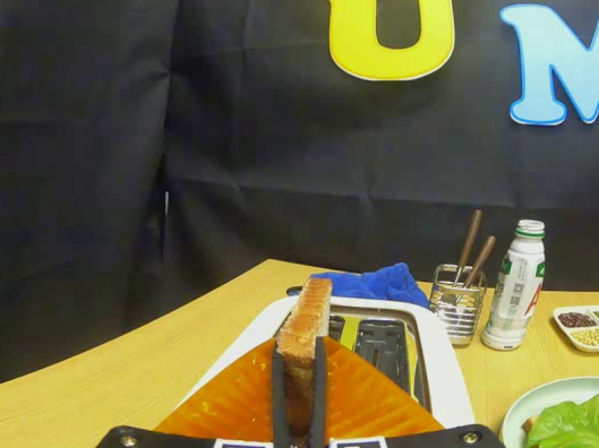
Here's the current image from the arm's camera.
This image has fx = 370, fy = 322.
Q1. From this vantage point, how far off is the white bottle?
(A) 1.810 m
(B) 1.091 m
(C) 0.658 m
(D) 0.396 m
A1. D

